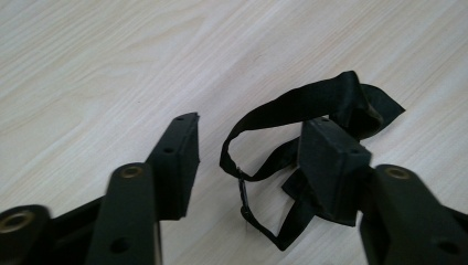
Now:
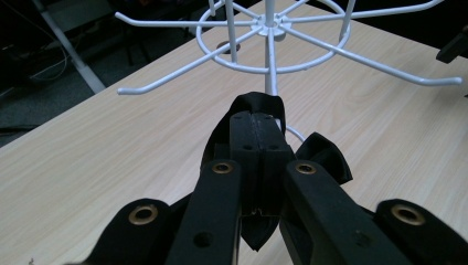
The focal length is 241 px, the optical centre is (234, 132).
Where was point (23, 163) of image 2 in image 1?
out of view
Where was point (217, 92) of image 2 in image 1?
out of view
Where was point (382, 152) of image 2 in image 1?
out of view
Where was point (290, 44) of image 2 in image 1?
out of view
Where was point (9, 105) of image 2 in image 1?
out of view
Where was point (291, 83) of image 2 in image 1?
out of view
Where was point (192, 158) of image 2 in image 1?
out of view
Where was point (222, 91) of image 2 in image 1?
out of view
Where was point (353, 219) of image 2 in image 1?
on the gripper
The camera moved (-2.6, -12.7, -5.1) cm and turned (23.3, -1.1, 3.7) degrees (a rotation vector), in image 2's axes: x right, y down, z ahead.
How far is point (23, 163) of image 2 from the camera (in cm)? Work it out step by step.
Match in image 1: out of view, so can't triangulate
Depth by eye ≈ 35.8 cm
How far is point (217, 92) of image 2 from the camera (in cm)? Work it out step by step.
Match in image 1: out of view, so can't triangulate
Depth by eye ≈ 41.9 cm
